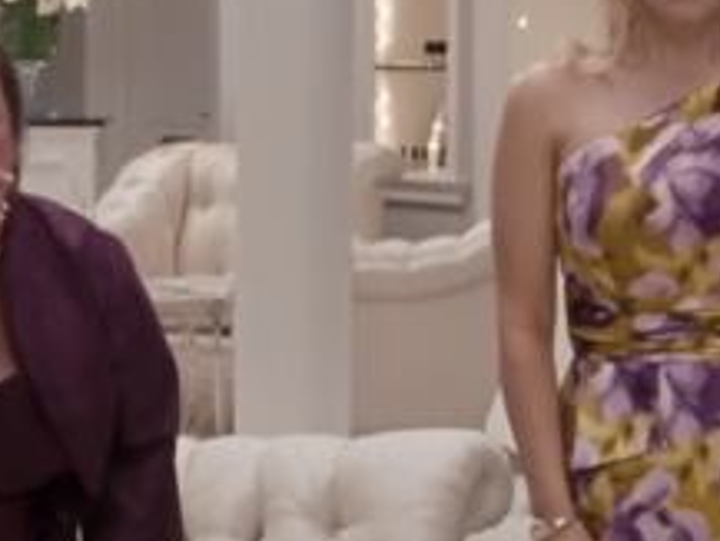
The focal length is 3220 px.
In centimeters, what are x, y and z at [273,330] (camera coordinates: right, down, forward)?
(-15, 11, 577)

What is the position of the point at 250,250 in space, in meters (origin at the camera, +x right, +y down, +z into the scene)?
(-0.20, -0.04, 5.79)

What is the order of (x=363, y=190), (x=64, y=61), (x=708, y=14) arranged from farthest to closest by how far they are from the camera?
(x=64, y=61)
(x=363, y=190)
(x=708, y=14)

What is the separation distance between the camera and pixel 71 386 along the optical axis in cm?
267

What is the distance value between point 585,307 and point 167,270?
6221 millimetres

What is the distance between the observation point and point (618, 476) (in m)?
3.27

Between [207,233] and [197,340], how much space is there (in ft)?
2.56

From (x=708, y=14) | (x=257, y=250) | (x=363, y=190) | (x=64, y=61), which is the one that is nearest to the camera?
(x=708, y=14)

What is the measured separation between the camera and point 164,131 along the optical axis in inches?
504

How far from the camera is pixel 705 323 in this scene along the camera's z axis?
128 inches

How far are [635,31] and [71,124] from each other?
7.30 m

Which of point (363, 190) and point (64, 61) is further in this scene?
point (64, 61)

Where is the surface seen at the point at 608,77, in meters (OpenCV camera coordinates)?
(0.25, -0.20, 3.28)

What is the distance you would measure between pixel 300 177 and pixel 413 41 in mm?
4828

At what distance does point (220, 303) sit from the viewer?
856cm

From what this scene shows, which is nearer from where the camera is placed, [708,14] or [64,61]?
[708,14]

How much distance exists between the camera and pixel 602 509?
129 inches

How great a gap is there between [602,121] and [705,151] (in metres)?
0.12

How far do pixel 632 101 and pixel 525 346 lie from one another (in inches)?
10.7

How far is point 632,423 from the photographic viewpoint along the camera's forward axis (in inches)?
129

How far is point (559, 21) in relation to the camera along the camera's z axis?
9919 millimetres

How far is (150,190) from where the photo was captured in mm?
9422

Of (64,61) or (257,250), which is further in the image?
(64,61)
